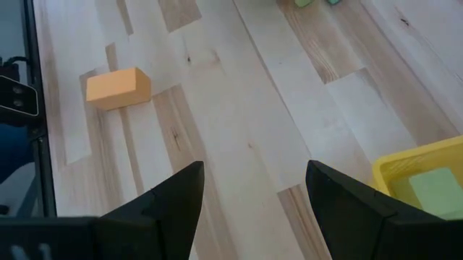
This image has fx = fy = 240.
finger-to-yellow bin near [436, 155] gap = 14.0 cm
